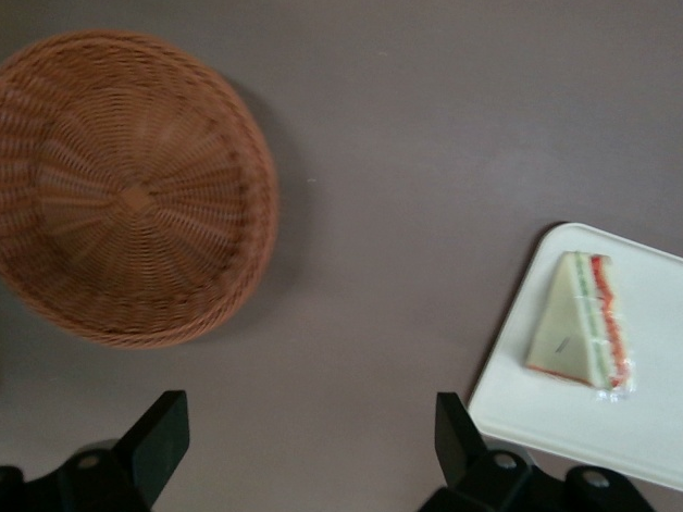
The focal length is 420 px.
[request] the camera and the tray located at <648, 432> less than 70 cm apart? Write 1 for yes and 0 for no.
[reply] 1
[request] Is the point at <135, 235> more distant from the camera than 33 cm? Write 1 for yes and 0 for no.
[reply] 1
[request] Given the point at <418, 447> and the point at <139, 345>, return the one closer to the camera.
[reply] point at <139, 345>
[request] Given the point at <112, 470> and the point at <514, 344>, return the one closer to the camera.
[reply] point at <112, 470>
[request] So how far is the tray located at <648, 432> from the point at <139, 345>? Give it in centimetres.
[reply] 59.4
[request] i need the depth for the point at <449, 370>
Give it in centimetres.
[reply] 48.8
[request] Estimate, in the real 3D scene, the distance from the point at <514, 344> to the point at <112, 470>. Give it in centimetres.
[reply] 45.5
